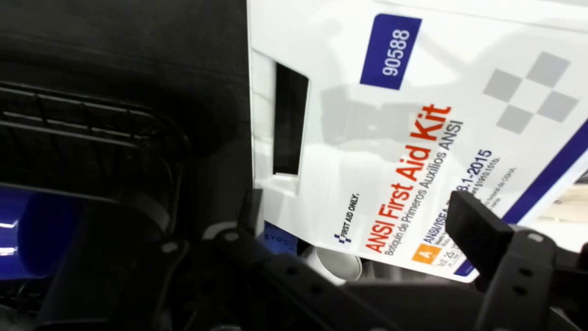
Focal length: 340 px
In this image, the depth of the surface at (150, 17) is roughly 215mm.
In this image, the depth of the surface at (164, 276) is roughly 92mm.
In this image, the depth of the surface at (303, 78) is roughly 239mm.
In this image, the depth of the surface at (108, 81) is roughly 248mm.
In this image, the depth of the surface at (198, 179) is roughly 316mm.
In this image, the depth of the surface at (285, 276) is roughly 87mm.
